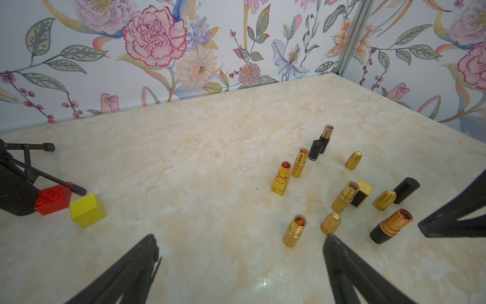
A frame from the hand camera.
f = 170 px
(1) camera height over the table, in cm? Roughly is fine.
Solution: 26 centimeters.
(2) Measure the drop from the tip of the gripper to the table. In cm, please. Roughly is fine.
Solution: 16 centimeters.
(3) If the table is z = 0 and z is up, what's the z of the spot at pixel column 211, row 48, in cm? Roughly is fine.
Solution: 12 centimeters.
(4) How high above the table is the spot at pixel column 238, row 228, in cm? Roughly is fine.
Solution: 0 centimeters.
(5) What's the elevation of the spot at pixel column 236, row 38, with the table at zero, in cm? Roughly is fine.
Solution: 14 centimeters.
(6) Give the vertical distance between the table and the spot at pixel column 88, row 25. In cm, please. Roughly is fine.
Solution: 18 centimeters.
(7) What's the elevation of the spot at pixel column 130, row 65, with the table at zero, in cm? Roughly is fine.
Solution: 10 centimeters.
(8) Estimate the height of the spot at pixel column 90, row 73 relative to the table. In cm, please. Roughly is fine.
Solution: 9 centimeters.
